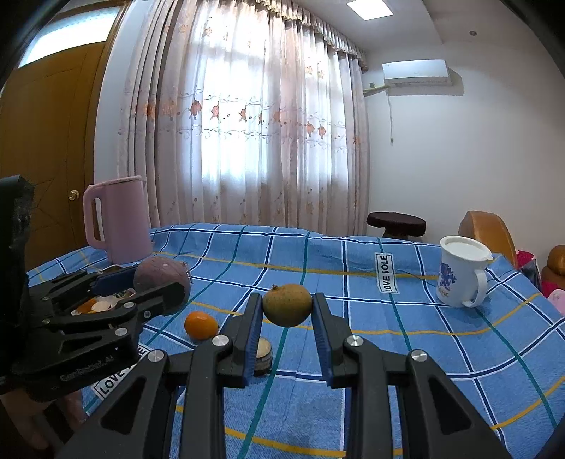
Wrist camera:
the surface at <402, 221> depth from viewpoint - 70.6 inches.
the surface at <169, 266>-the surface at <342, 67> closer to camera - The surface at <169, 266>.
depth to the surface at <210, 260> - 18.0 inches.
line length the surface at <436, 183> to the surface at <342, 67> - 63.3 inches.
depth reading for the surface at <436, 183> - 72.0 inches.
